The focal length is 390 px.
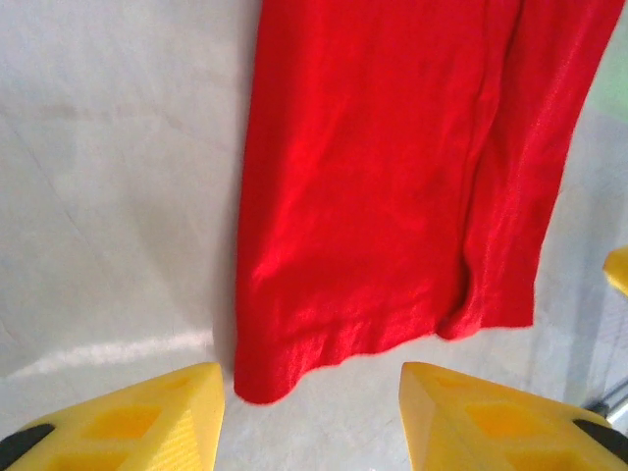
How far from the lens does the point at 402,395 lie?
9.1cm

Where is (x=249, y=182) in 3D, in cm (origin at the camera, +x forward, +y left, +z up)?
(12.7, 1.9, 1.8)

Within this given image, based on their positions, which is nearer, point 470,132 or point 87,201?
point 87,201

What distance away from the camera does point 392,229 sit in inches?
6.80

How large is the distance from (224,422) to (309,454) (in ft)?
0.184

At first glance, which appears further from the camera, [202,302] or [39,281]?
[202,302]

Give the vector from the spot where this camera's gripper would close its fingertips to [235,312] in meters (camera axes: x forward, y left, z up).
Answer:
(0.040, 0.026, 0.009)

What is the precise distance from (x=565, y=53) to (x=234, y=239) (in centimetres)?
21.0

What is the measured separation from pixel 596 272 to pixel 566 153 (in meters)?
0.186

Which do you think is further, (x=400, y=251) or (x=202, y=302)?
(x=400, y=251)

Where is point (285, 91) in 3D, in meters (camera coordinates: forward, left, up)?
(0.123, 0.007, 0.046)

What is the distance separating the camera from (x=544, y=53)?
0.202m

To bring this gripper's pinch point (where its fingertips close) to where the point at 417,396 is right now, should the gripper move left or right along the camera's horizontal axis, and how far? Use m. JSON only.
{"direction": "right", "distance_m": 0.022}

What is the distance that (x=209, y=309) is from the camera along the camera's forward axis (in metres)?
0.133

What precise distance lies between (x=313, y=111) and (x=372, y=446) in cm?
17.8

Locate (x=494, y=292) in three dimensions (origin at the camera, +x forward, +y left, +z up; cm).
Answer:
(23.6, -11.5, -3.5)

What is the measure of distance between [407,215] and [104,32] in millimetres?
134

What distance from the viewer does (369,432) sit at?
0.204m

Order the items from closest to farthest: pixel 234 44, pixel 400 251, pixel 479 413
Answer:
1. pixel 479 413
2. pixel 234 44
3. pixel 400 251

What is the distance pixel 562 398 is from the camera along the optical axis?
0.395 meters

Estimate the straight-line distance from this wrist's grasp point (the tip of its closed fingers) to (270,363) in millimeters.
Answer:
47

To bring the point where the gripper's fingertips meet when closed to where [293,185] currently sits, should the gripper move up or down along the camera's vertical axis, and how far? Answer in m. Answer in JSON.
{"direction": "up", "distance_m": 0.053}

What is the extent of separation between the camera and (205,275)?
129 millimetres

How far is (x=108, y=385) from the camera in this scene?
0.117m

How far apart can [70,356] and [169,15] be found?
10.0 centimetres

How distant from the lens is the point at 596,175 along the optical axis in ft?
1.042

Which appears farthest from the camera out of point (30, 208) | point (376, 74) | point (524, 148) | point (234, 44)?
point (524, 148)
